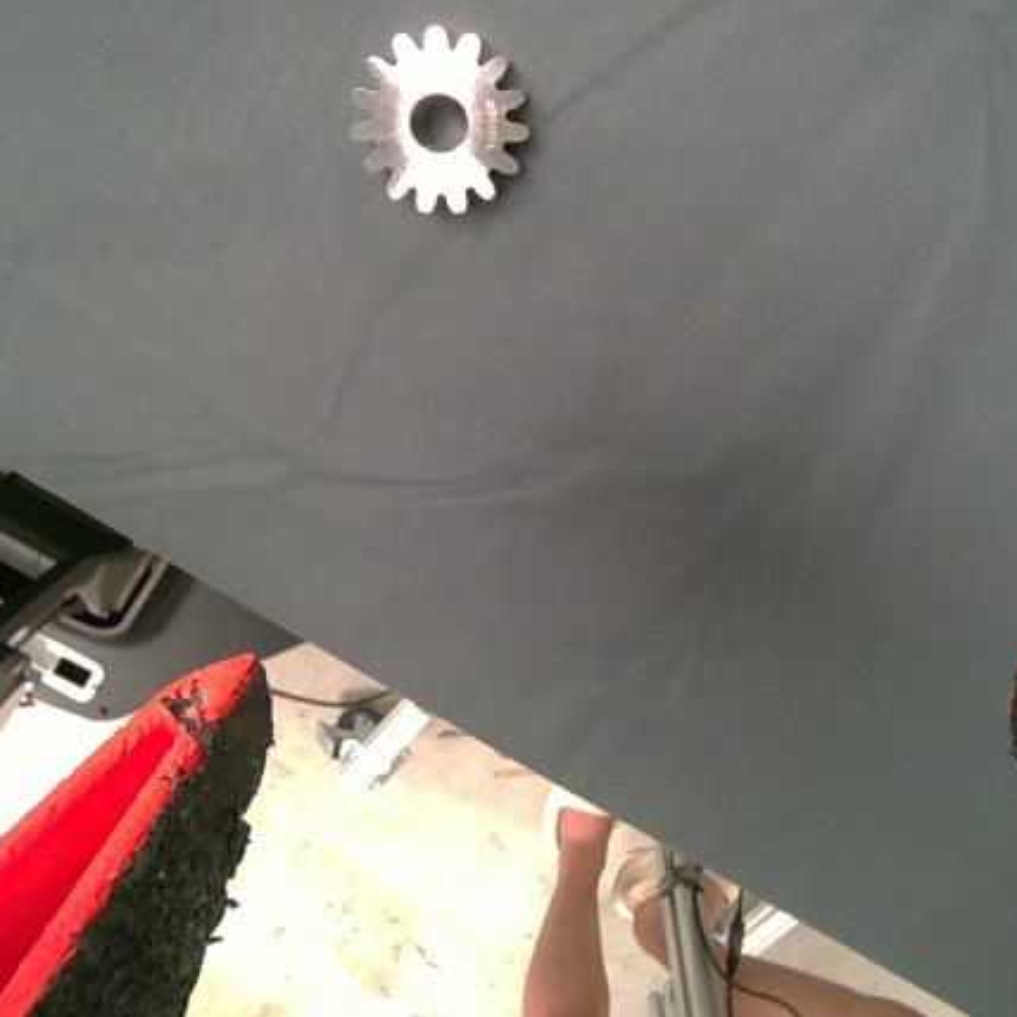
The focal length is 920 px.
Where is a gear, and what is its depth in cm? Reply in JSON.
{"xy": [433, 70], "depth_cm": 26.7}
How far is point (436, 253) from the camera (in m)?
0.294
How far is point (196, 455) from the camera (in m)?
0.323
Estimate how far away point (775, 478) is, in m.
0.327
